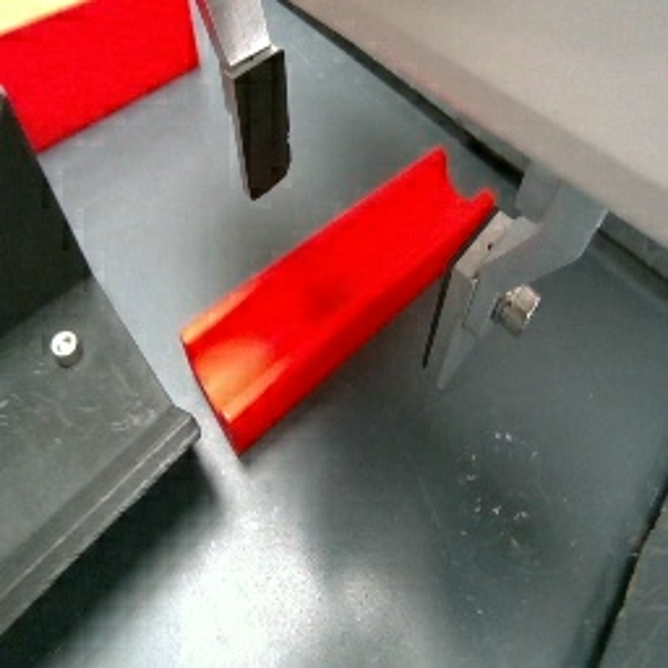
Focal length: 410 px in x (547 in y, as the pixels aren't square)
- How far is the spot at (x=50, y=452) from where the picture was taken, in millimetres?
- Around 152 mm
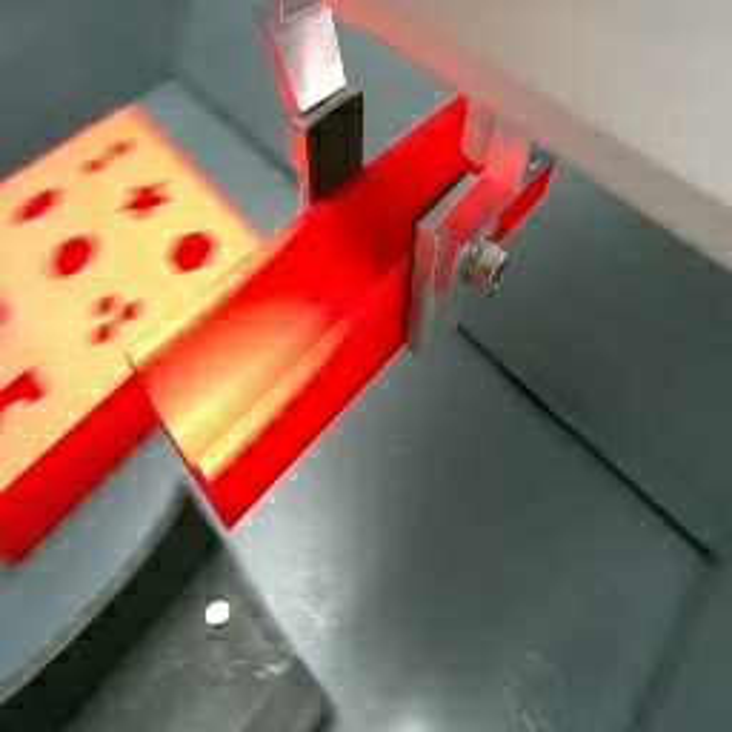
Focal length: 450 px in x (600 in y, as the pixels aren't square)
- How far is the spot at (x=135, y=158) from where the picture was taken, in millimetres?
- Around 396 mm
